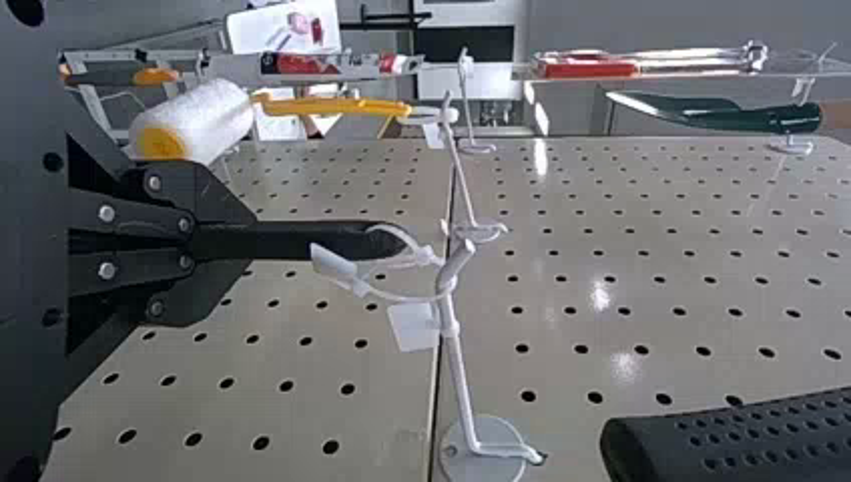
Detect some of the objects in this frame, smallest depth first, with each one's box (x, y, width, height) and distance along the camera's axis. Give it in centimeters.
1. white wire hook stand: [311, 225, 235, 257], 16.7 cm
2. dark green curved tool: [608, 92, 243, 43], 25.6 cm
3. white paint roller: [128, 78, 127, 87], 25.9 cm
4. white wire hook stand: [440, 90, 70, 155], 31.3 cm

